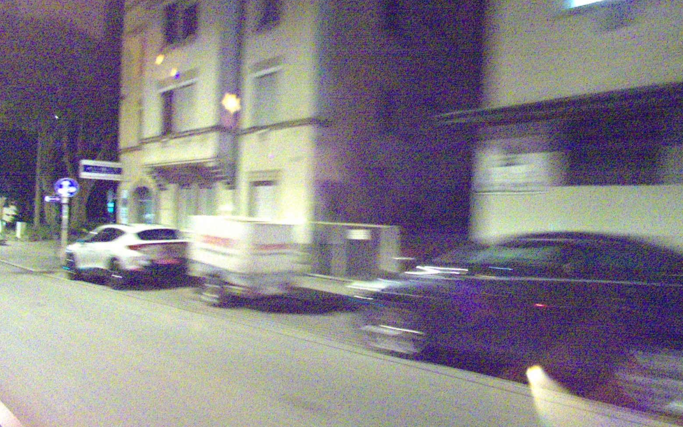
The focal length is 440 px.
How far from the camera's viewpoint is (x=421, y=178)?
16418mm

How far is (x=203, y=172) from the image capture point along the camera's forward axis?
15049 millimetres

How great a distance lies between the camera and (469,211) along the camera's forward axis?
17.1m

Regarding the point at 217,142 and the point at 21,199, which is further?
the point at 21,199

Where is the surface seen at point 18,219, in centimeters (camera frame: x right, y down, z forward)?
(-2590, 46, 3490)

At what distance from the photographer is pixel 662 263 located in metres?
3.59

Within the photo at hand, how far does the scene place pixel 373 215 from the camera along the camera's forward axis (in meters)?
13.9

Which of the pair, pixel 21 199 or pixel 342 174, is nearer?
pixel 342 174

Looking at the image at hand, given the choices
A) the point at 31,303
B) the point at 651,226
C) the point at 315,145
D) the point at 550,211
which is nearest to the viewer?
the point at 651,226

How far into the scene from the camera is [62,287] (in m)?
11.1

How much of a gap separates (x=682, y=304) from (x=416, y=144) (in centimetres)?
1275

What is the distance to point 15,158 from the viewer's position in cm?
3461

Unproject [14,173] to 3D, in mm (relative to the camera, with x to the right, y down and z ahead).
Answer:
(-25881, -3090, 34476)

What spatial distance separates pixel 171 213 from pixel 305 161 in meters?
7.18

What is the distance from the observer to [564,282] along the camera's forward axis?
398cm

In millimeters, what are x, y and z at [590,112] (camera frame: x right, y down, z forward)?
(3785, -1494, 6702)

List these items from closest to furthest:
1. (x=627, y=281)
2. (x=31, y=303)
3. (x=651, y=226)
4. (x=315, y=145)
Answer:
(x=627, y=281) < (x=651, y=226) < (x=31, y=303) < (x=315, y=145)

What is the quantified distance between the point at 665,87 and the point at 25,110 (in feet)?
85.4

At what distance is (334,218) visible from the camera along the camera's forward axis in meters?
12.5

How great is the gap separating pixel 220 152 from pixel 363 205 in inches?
184

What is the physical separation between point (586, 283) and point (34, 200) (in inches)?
1671

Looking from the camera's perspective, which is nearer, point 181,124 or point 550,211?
point 550,211

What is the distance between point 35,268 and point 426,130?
584 inches
